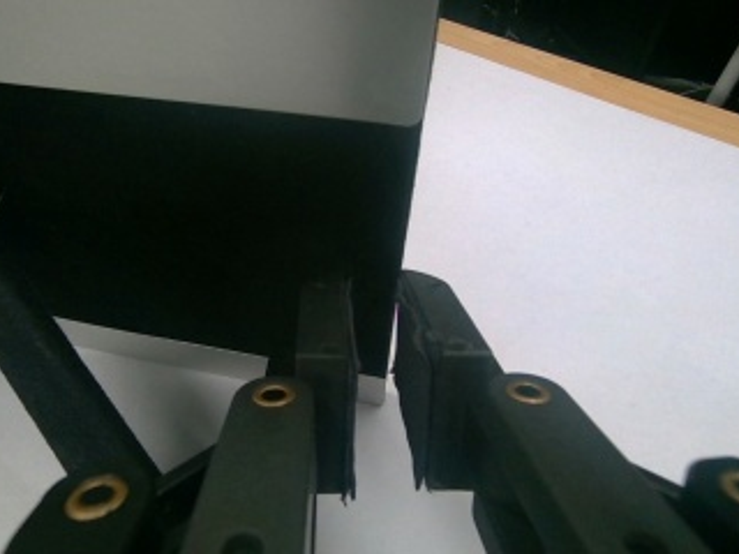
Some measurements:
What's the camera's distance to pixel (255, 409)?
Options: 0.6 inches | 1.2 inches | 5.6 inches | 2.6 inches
2.6 inches

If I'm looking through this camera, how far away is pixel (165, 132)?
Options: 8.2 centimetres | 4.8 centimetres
8.2 centimetres

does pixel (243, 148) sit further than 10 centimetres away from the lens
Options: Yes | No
No

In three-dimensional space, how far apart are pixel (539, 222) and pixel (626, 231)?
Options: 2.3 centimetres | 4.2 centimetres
4.2 centimetres

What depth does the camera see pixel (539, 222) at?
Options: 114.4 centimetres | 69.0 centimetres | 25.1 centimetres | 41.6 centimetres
25.1 centimetres

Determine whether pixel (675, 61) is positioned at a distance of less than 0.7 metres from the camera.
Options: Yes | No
No

